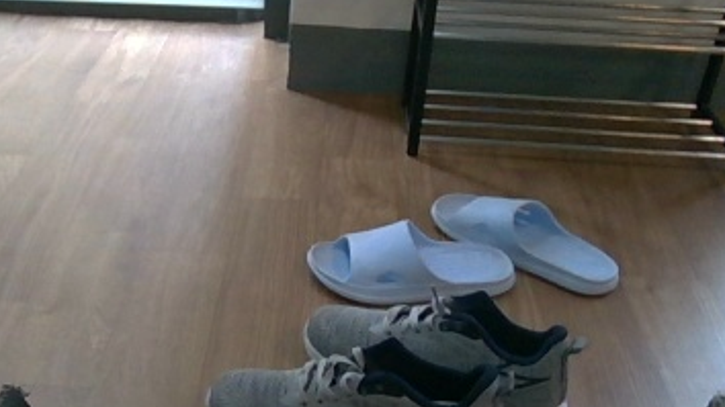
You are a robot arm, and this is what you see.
Query: Seen from the camera, which is farther off, the pale blue slide at column 521, row 228 or the rack?
(1) the rack (2) the pale blue slide
Result: 1
Query: how long the pale blue slide at column 521, row 228 in real life
(1) 161 mm (2) 240 mm
Result: 2
Query: What distance is there between the rack at column 711, row 33 and the pale blue slide at column 521, row 228?
(1) 962 mm (2) 526 mm
Result: 2
